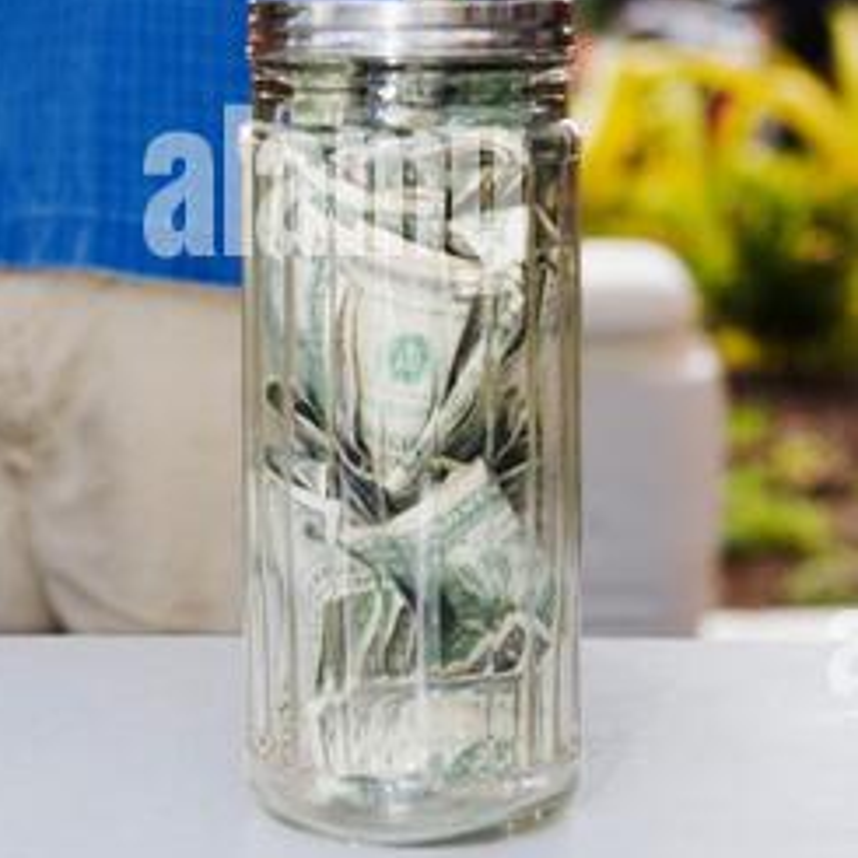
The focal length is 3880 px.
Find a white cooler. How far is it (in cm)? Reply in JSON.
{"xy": [649, 443], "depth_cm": 291.1}
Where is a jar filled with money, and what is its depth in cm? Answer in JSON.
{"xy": [414, 411], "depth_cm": 115.6}
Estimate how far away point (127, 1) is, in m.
1.659
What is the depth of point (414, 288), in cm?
115.4
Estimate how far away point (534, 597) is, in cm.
119.0
